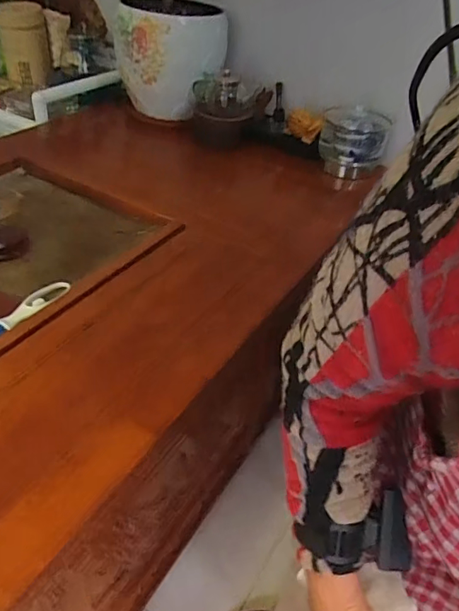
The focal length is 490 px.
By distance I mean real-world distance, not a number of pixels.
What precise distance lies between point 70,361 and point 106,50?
1305 millimetres

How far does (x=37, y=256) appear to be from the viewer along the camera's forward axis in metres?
0.883

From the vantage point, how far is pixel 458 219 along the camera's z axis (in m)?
0.181

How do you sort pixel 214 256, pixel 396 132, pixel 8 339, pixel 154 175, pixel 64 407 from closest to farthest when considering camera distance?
pixel 64 407
pixel 8 339
pixel 214 256
pixel 396 132
pixel 154 175

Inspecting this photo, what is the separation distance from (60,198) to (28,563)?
757mm

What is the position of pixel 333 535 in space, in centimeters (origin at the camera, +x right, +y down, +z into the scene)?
(8.8, 19.5, 41.3)

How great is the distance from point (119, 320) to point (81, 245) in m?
0.315

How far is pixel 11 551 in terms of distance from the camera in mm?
442

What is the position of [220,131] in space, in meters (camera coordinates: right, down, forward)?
(-0.023, -0.430, 1.206)

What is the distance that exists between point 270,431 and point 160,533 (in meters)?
0.592

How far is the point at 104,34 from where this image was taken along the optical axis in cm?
149.6

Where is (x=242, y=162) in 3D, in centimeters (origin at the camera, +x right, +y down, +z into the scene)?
(3.4, -37.9, 129.1)

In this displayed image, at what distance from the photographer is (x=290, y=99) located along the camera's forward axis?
1.174m

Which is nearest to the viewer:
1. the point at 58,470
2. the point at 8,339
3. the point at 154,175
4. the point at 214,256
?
the point at 58,470

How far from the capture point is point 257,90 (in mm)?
1120

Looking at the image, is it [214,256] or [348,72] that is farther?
[348,72]

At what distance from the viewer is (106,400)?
1.921ft

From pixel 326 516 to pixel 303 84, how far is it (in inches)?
40.27

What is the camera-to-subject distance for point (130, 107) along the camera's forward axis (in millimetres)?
1343

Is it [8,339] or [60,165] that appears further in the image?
[60,165]

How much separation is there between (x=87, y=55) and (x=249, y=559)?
5.127 ft

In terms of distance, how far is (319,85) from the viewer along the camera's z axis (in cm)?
116.8
